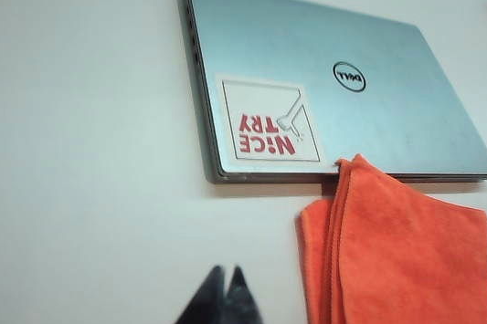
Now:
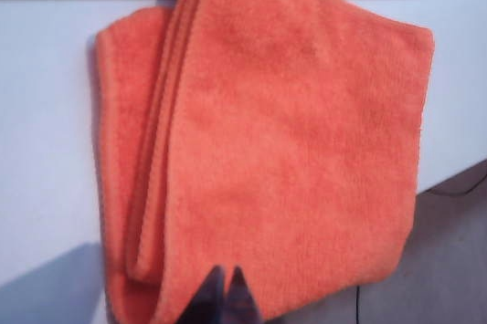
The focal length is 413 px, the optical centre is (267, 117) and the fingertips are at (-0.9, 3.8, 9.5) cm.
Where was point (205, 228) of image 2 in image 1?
[362, 316]
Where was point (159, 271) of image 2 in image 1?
out of view
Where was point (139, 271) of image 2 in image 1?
out of view
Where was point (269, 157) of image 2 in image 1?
[392, 283]
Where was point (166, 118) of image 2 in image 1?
[335, 254]
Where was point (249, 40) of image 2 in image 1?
[373, 215]
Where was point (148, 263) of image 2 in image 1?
out of view
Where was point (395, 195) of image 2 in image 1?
[479, 321]
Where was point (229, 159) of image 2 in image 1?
[369, 280]
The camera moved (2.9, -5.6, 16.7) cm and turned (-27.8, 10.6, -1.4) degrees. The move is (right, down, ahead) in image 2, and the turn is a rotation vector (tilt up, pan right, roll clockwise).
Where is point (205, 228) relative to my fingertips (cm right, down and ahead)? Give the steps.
Same point in image 1: (362, 316)
Lens distortion: small
Corrected for the turn = (362, 316) rotated by (27.8, -10.6, 1.4) degrees = (275, 101)
Disparity in y = 101 − 228 = -127 px
Pixels from centre = 101 − 117 = -16 px
Depth = (focal length × move down − pixels from centre × move ahead) ÷ disparity = (413 × (-5.6) − (-16) × 16.7) ÷ (-127) = (-2312.8 − (-267.2)) ÷ (-127) = -2045.6 ÷ (-127) = 16.1 cm
Right of the camera = (x − centre x) × depth ÷ focal length = (205 − 267) × 16.1 ÷ 413 = -2.4 cm
Down from the camera = (y − centre y) × depth ÷ focal length = (228 − 117) × 16.1 ÷ 413 = 4.3 cm
From the fingertips = (right, down, depth) − fingertips = (-2.4, 4.3, 16.1) − (-0.9, 3.8, 9.5) = (-1.5, 0.5, 6.6) cm
Between the fingers? no
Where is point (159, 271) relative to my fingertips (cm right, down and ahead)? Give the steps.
Same point in image 1: out of view, so can't triangulate
Depth ≈ 14.4 cm
Right of the camera = (x − centre x) × depth ÷ focal length = (159 − 267) × 14.4 ÷ 413 = -3.8 cm
Down from the camera = (y − centre y) × depth ÷ focal length = (271 − 117) × 14.4 ÷ 413 = 5.4 cm
From the fingertips = (right, down, depth) − fingertips = (-3.8, 5.4, 14.4) − (-0.9, 3.8, 9.5) = (-2.9, 1.6, 4.9) cm
Between the fingers? no
